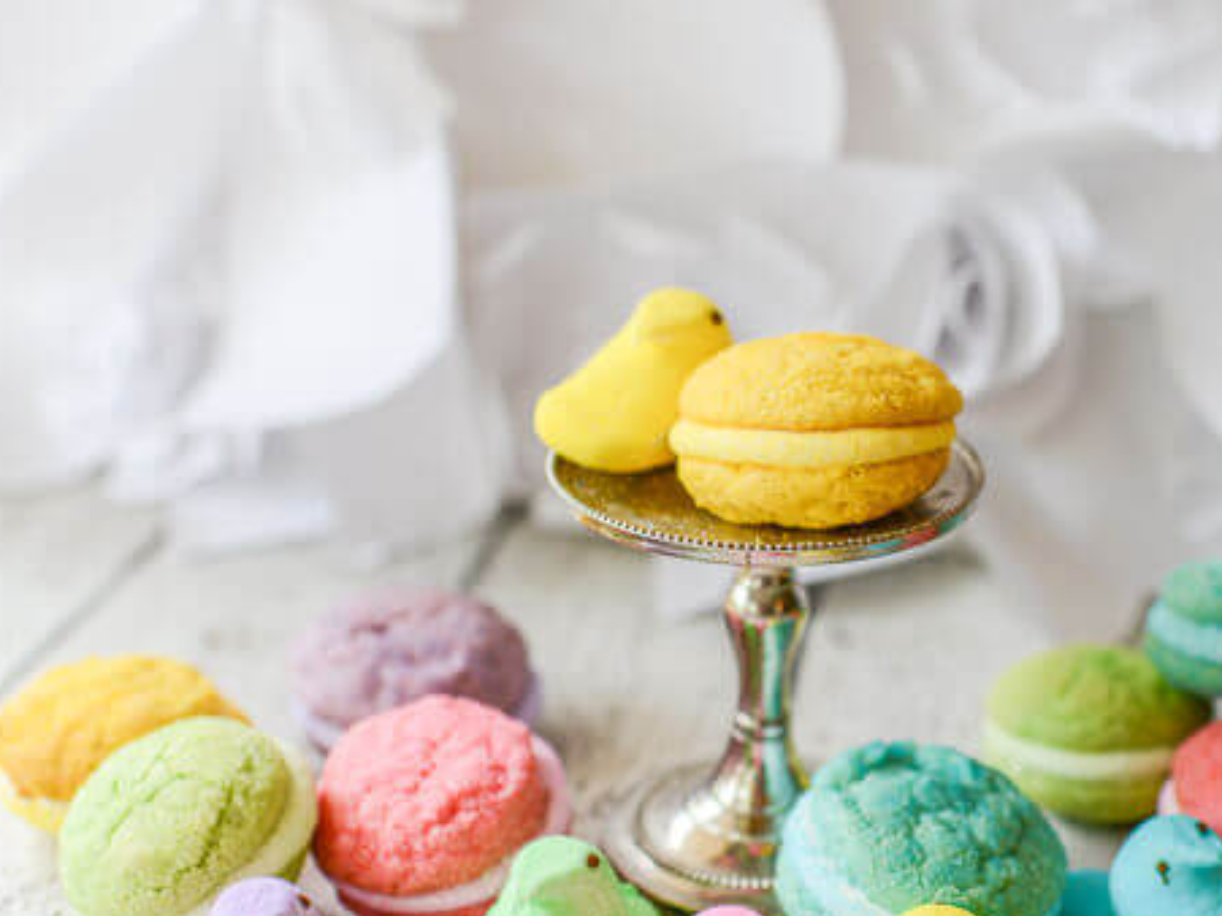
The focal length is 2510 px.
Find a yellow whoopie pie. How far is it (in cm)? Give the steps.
Pixel: (814, 429)
Edges: (670, 443), (960, 410)
Size in pixels = √((960 - 670)² + (443 - 410)²) = 292 px
Real size ≈ 5.2 cm
Depth = focal length · real size / size in pixels = 2510 · 5.2 / 292 = 44.7 cm
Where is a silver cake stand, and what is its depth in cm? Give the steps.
Pixel: (765, 632)
Edges: (684, 909), (770, 529)
Size in pixels = √((770 - 684)² + (909 - 529)²) = 390 px
Real size ≈ 7.6 cm
Depth = focal length · real size / size in pixels = 2510 · 7.6 / 390 = 48.9 cm
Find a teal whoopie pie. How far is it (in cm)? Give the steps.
Pixel: (917, 852)
Edges: (784, 838), (1063, 863)
Size in pixels = √((1063 - 784)² + (863 - 838)²) = 280 px
Real size ≈ 5.1 cm
Depth = focal length · real size / size in pixels = 2510 · 5.1 / 280 = 45.7 cm
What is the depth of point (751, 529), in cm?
44.9
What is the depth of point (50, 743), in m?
0.485
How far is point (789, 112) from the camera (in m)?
0.620
